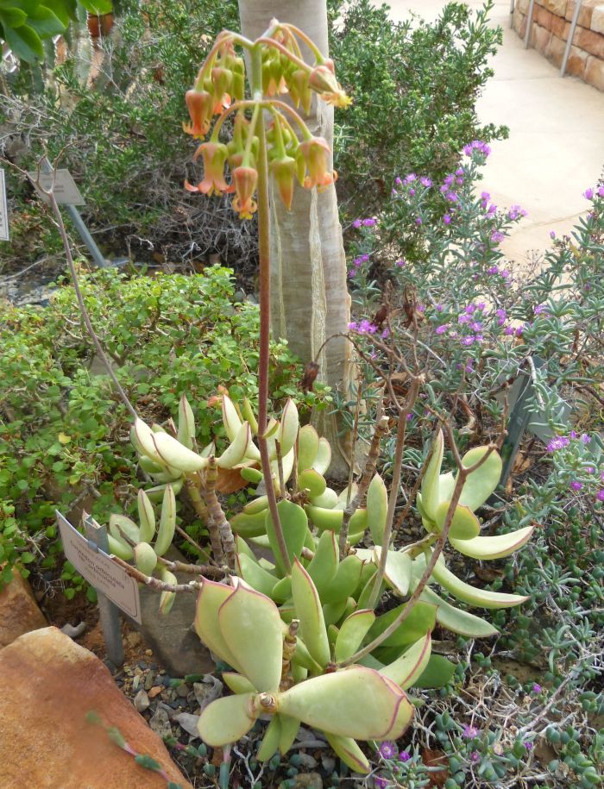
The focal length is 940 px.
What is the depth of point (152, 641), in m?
1.126
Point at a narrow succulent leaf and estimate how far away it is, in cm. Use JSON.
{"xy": [348, 704], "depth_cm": 83.4}
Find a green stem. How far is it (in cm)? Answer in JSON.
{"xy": [263, 308], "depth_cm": 74.1}
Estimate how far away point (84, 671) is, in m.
1.021
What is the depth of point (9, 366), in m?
1.246
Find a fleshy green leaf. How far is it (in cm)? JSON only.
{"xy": [254, 636], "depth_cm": 86.5}
